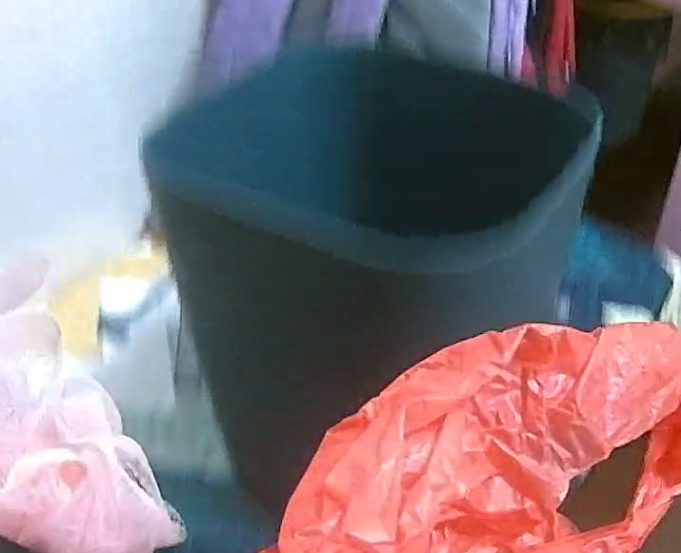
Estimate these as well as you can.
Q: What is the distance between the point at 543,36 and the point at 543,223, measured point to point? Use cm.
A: About 53.0 centimetres
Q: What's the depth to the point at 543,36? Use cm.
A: About 75.7 centimetres
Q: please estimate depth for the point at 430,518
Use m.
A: About 0.139 metres
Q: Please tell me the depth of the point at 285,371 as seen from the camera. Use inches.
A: About 14.8 inches
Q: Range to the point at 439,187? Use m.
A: About 0.511 metres
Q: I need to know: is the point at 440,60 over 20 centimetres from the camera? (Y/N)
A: Y
